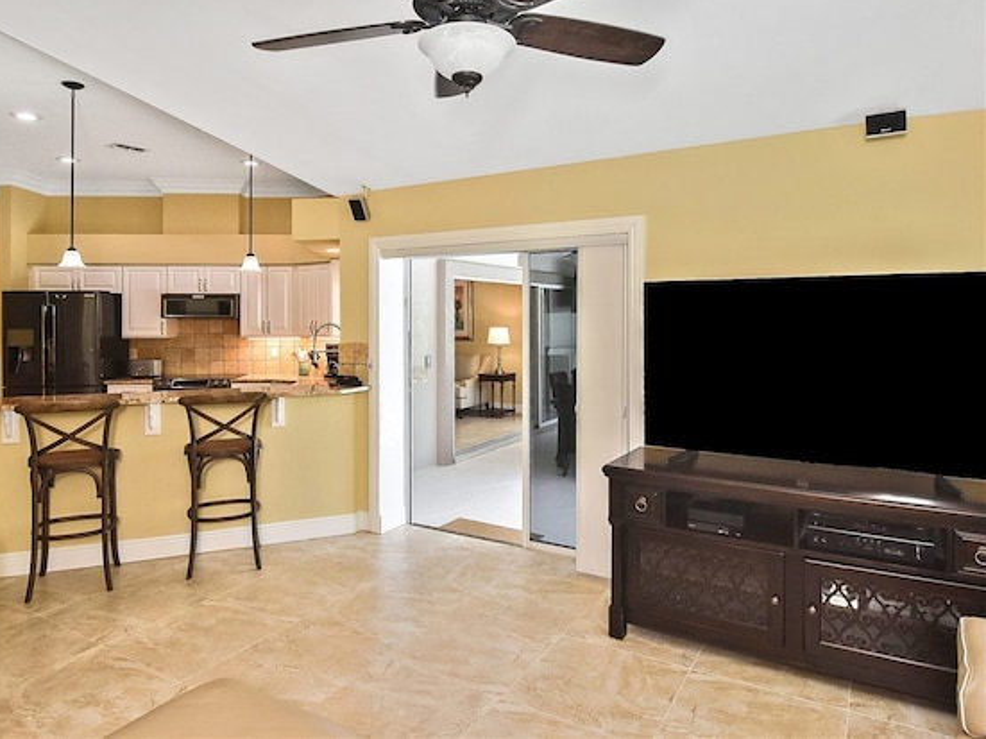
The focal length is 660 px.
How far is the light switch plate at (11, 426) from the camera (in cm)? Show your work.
Endpoints: (8, 408), (8, 445)
Physical size ≈ 21.8 cm
Size in the image = 445 − 408 = 37 px
Depth = focal length × physical size ÷ size in the image = 660 × 21.8 ÷ 37 = 388.9 cm
